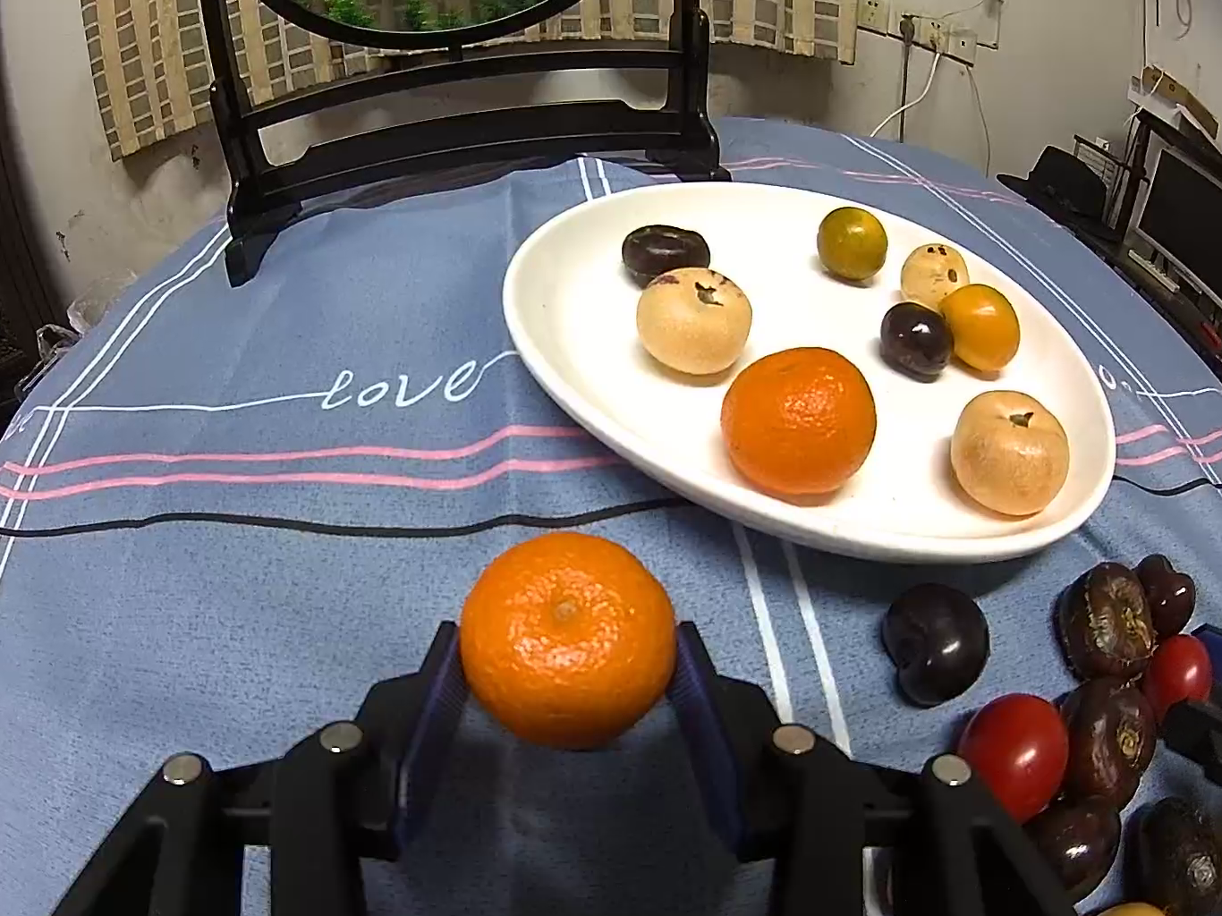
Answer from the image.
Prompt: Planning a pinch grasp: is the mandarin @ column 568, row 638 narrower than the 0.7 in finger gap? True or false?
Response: False

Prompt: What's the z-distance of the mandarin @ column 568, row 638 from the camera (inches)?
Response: Roughly 3.8 in

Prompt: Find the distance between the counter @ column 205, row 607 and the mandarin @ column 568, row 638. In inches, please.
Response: Roughly 4.3 in

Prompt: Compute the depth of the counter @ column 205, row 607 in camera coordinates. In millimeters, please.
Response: Roughly 132 mm

